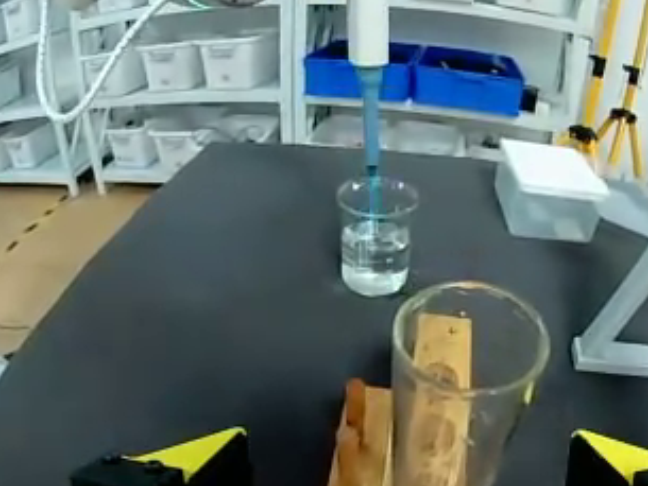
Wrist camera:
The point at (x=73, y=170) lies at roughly 232 cm from the camera.
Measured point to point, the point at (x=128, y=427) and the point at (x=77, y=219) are 221 cm apart.
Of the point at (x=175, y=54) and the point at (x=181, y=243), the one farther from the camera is the point at (x=175, y=54).
